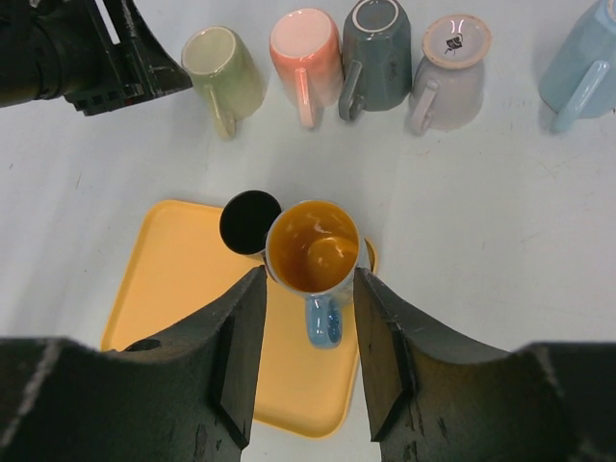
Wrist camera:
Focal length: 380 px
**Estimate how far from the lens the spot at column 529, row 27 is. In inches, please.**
Roughly 18.4 in.

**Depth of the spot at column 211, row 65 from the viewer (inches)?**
Roughly 17.5 in.

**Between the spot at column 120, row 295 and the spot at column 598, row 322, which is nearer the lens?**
The spot at column 598, row 322.

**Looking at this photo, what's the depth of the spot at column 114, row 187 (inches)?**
Roughly 21.0 in.

